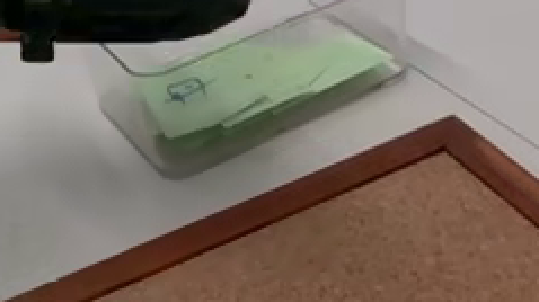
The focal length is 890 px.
Hey, how wide's the green note at pixel (267, 75), in inches?
1.4 inches.

Please tell me the depth of the green note at pixel (267, 75) as seen from the camera. In inches, please.
16.3 inches.

Please, the length of the green note at pixel (267, 75), in inches?
4.2 inches.

